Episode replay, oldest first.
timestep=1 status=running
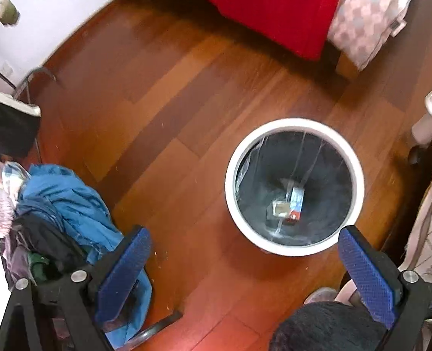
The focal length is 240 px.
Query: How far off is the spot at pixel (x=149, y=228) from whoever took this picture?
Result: 26.7 inches
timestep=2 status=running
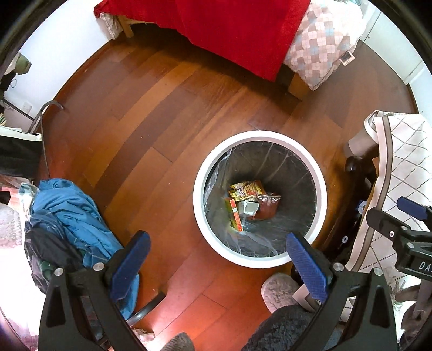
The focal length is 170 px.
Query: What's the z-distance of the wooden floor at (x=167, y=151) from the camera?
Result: 22.5 inches
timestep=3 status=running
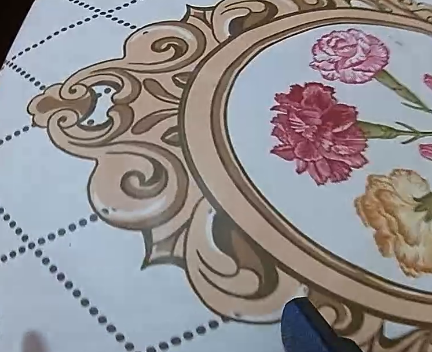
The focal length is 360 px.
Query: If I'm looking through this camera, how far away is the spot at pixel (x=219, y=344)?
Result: 4.5 inches
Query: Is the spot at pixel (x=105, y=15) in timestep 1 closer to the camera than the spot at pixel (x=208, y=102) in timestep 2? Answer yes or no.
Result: no
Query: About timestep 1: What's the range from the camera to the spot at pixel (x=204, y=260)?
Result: 24.6 inches
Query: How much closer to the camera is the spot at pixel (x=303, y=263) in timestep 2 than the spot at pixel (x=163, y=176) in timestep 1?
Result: 25.0 inches
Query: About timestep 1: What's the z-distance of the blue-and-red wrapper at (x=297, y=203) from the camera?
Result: 22.2 inches
